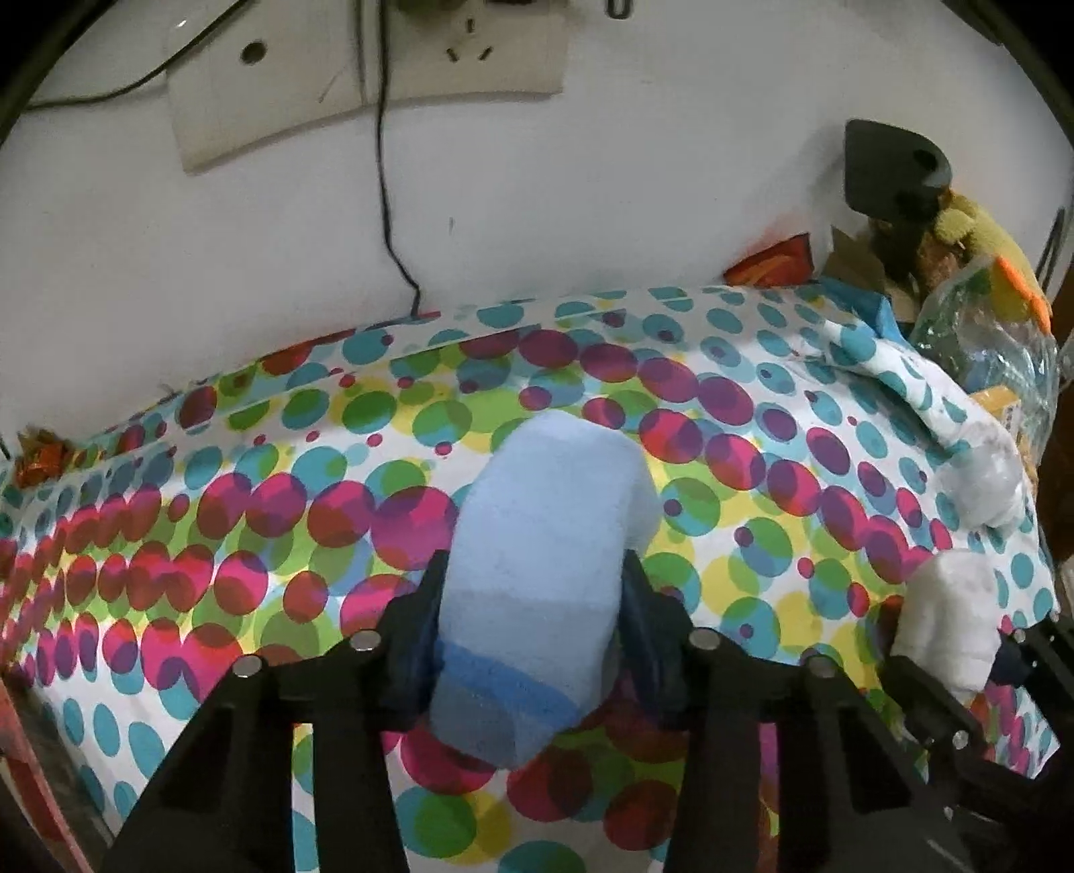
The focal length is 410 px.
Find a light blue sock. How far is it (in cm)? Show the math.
Location: (544, 571)
Edge pixels: (447, 566), (618, 614)
Size in pixels = √((618 − 447)² + (614 − 566)²) = 178 px
Actual size ≈ 4.0 cm
Distance = focal length × actual size ÷ size in pixels = 410 × 4.0 ÷ 178 = 9.2 cm
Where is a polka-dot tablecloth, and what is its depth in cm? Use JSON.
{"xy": [269, 511], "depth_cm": 13.6}
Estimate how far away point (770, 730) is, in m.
0.09
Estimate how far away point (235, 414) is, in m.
0.16
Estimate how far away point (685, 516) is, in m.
0.14
